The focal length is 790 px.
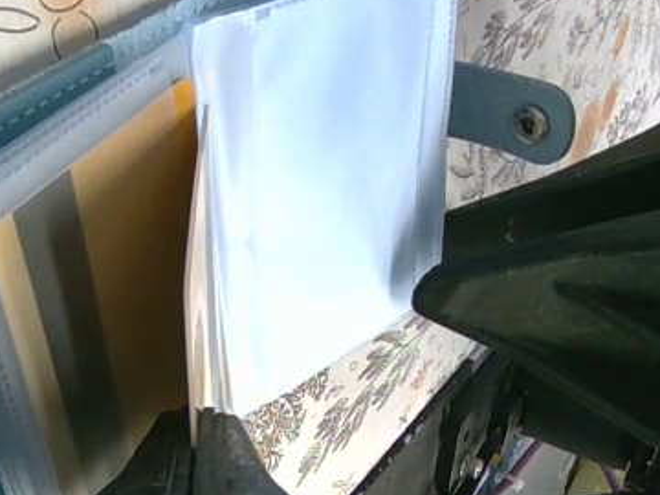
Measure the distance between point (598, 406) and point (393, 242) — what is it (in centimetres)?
6.8

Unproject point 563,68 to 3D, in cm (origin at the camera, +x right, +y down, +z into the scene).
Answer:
(10.0, -7.7, 37.5)

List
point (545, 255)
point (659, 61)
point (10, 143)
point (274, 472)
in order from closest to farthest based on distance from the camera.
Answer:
point (10, 143) → point (545, 255) → point (274, 472) → point (659, 61)

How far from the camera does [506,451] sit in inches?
17.22

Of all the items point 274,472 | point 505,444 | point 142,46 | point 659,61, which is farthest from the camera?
point 659,61

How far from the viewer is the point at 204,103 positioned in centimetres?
14.4

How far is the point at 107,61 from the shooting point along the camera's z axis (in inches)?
4.94

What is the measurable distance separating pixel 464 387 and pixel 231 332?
8.61 inches

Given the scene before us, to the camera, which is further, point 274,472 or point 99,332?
point 274,472

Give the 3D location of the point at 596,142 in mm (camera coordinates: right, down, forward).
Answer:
(147, -57, 478)

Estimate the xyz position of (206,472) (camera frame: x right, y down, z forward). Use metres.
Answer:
(-0.017, 0.031, 0.104)

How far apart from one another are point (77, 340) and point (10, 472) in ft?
0.08

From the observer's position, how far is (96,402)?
12.9 cm

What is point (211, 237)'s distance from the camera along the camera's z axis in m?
0.16

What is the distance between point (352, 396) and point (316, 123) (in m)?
0.12

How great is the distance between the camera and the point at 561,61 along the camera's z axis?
371 mm

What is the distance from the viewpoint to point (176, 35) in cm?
13.8

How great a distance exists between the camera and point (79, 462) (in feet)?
0.42

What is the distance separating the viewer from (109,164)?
0.12 meters

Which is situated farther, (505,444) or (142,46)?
(505,444)

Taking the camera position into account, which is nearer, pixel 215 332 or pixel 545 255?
pixel 215 332

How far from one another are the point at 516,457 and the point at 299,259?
331mm

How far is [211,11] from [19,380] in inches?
2.97
